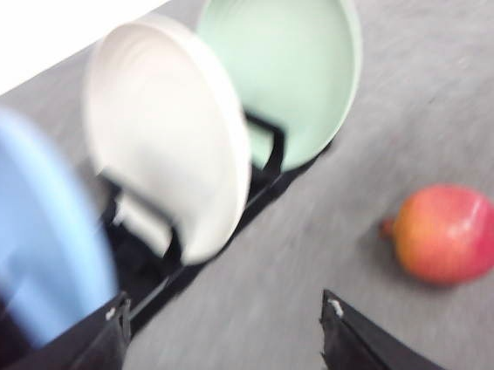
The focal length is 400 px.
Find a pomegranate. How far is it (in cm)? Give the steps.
Location: (440, 230)
Opposite edges: (437, 185), (437, 283)
Size in the image = 283 − 185 = 98 px
Physical size ≈ 8.0 cm
Distance from the camera = focal length × physical size / size in the image = 400 × 8.0 / 98 = 32.7 cm
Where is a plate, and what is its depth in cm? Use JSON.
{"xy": [167, 130], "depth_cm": 36.4}
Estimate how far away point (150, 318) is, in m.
0.360
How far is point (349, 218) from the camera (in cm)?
40.6
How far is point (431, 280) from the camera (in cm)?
32.8
